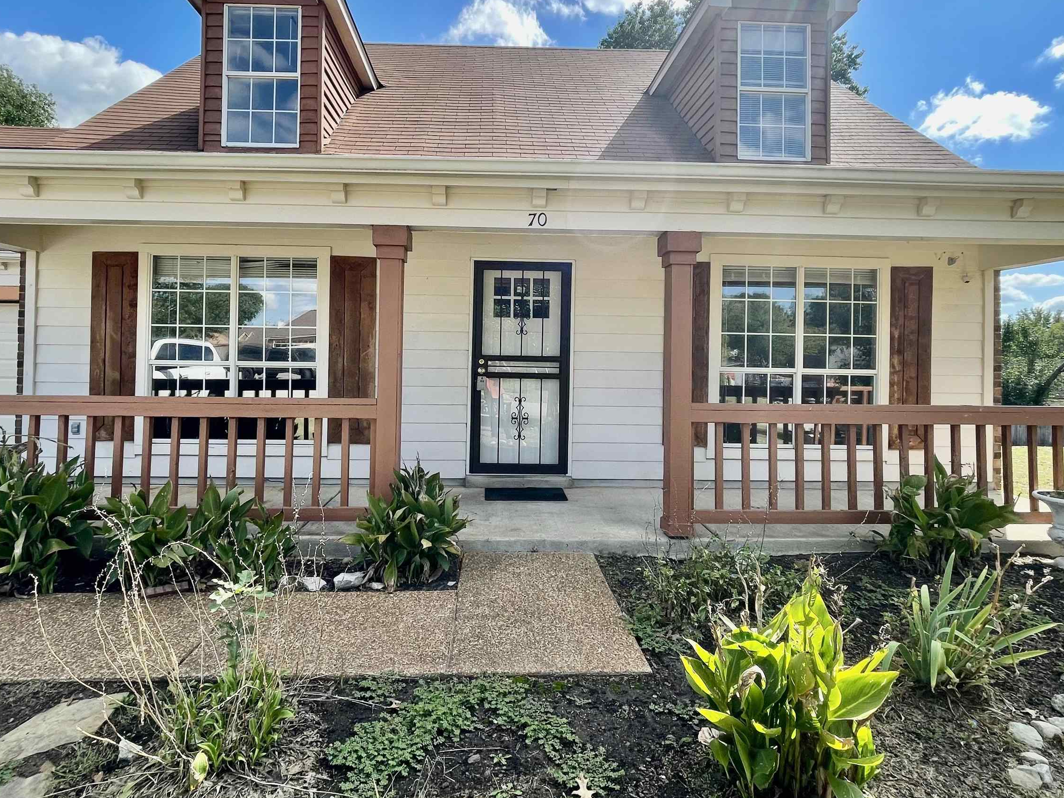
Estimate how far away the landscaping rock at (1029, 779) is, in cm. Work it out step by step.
Endpoints: (1008, 778), (1051, 777)
Physical size ≈ 14.7 cm
Size in pixels = √((1051 − 1008)² + (778 − 777)²) = 43 px
Focal length ≈ 570 px
Distance from the camera = focal length × physical size / size in pixels = 570 × 14.7 / 43 = 194.9 cm
